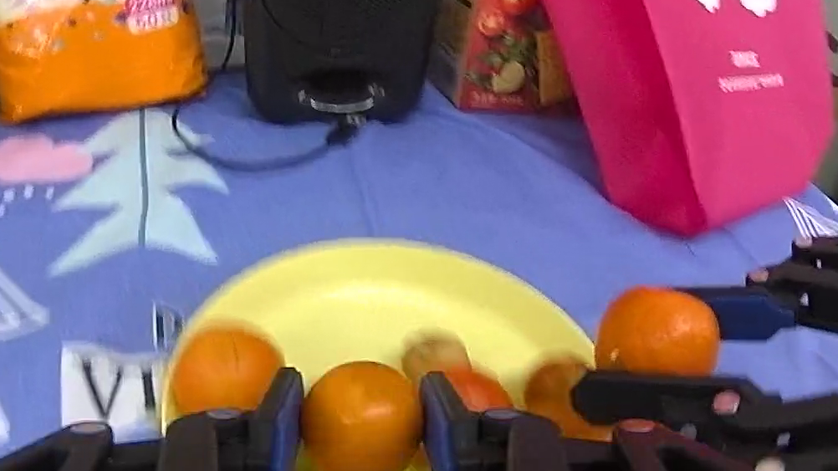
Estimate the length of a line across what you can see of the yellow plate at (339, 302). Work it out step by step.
Actual size ~ 16.9 cm
Edges: (205, 302), (583, 333)
Apparent size = sqrt((583 - 205)**2 + (333 - 302)**2) = 379 px
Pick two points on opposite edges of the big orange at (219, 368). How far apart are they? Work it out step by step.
Actual size ~ 4.1 cm
Edges: (172, 372), (283, 363)
Apparent size = sqrt((283 - 172)**2 + (372 - 363)**2) = 111 px
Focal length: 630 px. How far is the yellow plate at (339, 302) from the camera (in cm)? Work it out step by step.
Depth = focal length * actual size / apparent size = 630 * 16.9 / 379 = 28.1 cm
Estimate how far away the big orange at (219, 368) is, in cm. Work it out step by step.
Depth = focal length * actual size / apparent size = 630 * 4.1 / 111 = 23.3 cm
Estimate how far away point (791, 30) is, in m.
0.443
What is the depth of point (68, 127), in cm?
38.2
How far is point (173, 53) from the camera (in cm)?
40.2
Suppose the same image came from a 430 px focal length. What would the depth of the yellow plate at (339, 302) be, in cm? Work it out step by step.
Depth = focal length * actual size / apparent size = 430 * 16.9 / 379 = 19.2 cm
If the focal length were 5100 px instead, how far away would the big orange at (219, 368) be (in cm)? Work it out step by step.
Depth = focal length * actual size / apparent size = 5100 * 4.1 / 111 = 188.4 cm
